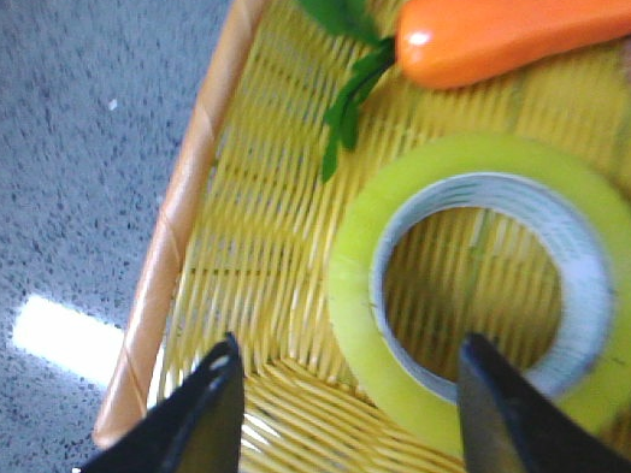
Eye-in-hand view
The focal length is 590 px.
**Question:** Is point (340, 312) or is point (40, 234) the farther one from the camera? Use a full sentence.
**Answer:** Of point (340, 312) and point (40, 234), the one with the larger depth is point (40, 234).

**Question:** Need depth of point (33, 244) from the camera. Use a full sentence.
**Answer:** The picture puts point (33, 244) at a depth of 29.1 centimetres.

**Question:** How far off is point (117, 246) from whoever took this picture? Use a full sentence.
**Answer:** The estimated depth of point (117, 246) from the camera is 28.5 centimetres.

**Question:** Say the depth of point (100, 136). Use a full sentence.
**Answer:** Relative to the camera, point (100, 136) sits at a depth of 29.6 centimetres.

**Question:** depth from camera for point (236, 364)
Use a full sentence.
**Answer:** Relative to the camera, point (236, 364) sits at a depth of 10.5 centimetres.

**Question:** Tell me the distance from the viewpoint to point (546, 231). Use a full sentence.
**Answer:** Point (546, 231) lies at roughly 22.5 centimetres from the camera.

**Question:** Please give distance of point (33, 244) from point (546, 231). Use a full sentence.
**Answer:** The Euclidean distance from point (33, 244) to point (546, 231) measures 23.4 centimetres.

